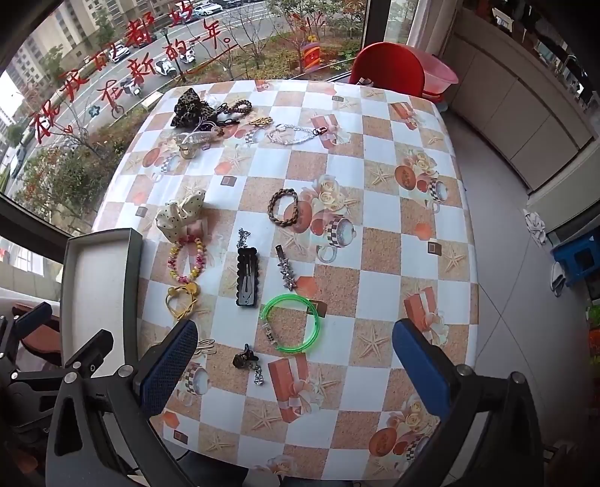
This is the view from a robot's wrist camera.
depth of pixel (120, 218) Roughly 35.4 cm.
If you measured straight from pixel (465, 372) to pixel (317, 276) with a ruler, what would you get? About 25.7 cm, straight-line.
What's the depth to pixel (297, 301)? Its depth is about 30.6 cm.
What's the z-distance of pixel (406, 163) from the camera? 36.5 cm, roughly.
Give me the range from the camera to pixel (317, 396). It's about 26.6 cm away.
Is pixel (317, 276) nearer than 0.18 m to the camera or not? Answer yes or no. No.
